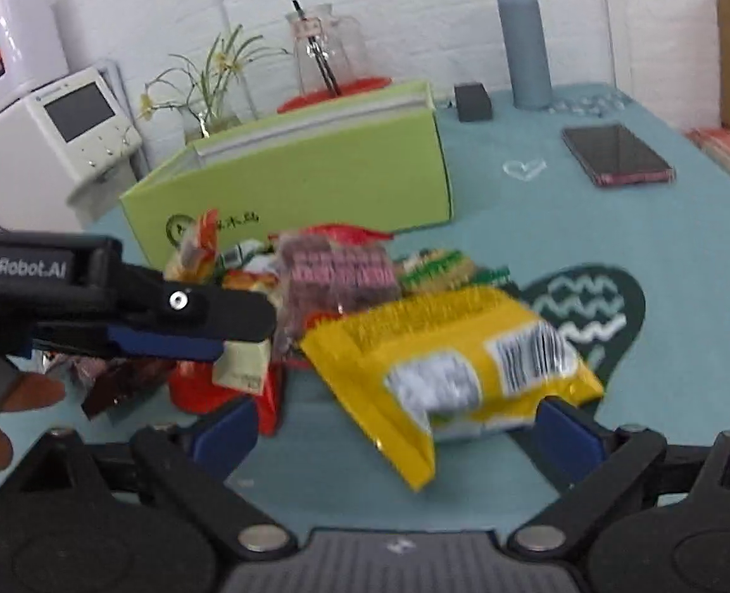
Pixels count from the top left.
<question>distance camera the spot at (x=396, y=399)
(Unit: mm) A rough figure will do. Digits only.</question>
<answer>166</answer>
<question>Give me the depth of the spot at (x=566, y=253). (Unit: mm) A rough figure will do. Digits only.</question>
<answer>284</answer>
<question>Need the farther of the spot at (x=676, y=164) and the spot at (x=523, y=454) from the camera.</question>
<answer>spot at (x=676, y=164)</answer>
